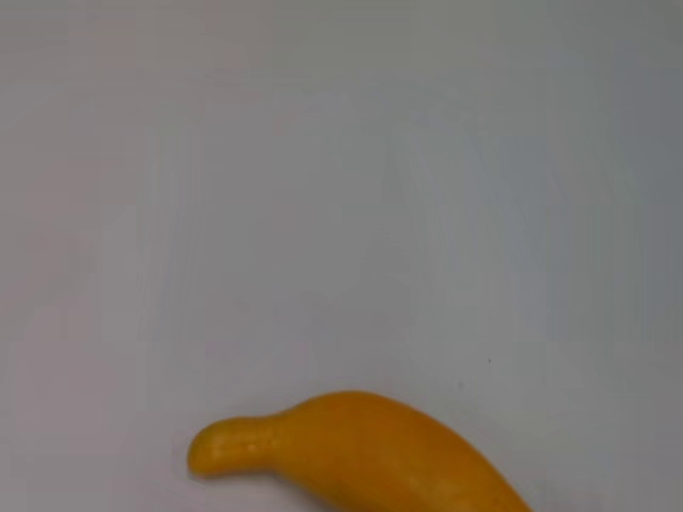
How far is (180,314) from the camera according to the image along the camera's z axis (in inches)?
10.24

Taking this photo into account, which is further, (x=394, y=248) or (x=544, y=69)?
(x=544, y=69)

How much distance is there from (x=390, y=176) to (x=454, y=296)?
0.228ft

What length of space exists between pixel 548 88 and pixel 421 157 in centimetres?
8.8

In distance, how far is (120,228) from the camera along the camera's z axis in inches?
11.09

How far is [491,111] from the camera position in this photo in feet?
1.10

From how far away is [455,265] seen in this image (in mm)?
283

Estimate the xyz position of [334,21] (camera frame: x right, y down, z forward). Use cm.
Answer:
(0.0, -13.1, 36.1)

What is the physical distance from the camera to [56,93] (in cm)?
32.3

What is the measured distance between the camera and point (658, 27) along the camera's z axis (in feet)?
1.24

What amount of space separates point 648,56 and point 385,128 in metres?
0.16

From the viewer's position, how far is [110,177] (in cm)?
29.7

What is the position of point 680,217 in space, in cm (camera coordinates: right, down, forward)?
(16.3, -2.0, 30.9)

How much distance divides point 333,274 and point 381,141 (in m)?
0.08

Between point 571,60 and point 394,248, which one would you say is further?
point 571,60

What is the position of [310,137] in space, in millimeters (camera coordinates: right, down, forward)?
(-12, -60, 318)

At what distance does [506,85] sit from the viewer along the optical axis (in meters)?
0.35

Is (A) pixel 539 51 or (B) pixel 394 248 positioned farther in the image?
(A) pixel 539 51

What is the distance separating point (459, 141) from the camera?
1.061 feet

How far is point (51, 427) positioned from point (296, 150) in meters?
0.16

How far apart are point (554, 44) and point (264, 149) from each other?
0.18 m
